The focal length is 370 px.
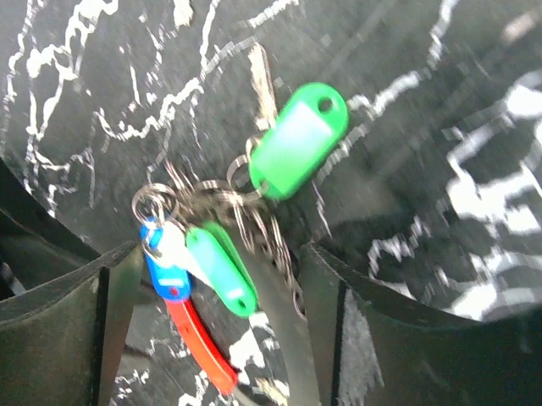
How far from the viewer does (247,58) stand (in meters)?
0.145

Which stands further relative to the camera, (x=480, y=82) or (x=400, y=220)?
(x=400, y=220)

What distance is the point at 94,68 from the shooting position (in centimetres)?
19.4

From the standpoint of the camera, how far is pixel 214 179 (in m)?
0.171

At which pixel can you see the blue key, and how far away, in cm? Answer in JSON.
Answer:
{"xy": [162, 264], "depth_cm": 19.2}

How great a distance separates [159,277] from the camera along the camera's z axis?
0.195 m

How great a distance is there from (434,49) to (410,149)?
3.0 cm

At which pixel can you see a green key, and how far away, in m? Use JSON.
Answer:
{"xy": [221, 270], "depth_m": 0.172}

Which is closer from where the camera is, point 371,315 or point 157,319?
point 371,315

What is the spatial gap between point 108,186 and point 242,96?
0.375 feet

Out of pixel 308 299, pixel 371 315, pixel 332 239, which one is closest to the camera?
pixel 371 315

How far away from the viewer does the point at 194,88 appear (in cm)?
16.3

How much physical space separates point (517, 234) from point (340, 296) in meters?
0.063

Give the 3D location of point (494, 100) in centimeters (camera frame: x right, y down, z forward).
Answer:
(6.3, -2.9, 11.0)

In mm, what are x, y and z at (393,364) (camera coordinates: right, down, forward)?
(21, 27, 64)

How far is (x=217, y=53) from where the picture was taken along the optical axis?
0.497ft

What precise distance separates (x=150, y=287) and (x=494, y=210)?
17.2 cm

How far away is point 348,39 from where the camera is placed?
125mm

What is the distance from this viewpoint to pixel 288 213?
6.14 inches
